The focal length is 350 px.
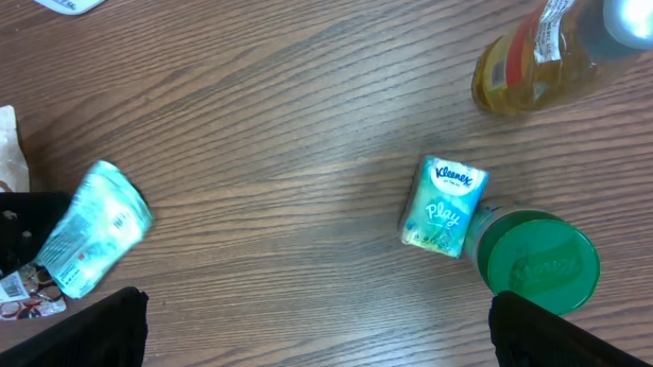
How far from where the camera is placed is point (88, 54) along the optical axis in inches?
13.27

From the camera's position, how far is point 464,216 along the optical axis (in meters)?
0.269

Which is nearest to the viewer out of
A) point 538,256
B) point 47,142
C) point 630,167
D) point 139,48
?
point 538,256

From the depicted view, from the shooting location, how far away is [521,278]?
0.708 ft

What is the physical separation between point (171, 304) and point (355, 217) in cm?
21.6

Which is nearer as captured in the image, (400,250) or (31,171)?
(400,250)

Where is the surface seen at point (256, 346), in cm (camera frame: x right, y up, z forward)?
(-7.1, -16.5, 34.7)

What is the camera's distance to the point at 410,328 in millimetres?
317

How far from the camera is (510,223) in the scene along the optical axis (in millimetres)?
225

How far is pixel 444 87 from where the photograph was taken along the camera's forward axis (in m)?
0.285

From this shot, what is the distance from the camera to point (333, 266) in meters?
0.322

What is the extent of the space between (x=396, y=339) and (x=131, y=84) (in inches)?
13.92

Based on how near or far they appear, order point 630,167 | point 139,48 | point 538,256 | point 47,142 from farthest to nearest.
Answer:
point 47,142, point 139,48, point 630,167, point 538,256

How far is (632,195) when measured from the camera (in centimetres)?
27.1

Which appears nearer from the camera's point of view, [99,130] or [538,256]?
[538,256]

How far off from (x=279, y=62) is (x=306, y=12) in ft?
0.157

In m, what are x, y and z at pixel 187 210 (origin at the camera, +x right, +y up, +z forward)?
(-0.138, -0.027, 0.341)

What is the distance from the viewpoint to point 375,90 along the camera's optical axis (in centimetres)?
29.5

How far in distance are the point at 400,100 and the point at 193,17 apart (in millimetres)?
204

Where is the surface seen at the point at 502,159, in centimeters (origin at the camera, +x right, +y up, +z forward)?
(14.6, 2.0, 28.5)

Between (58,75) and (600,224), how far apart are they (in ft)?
1.707

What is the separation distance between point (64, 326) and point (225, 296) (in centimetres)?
29.3
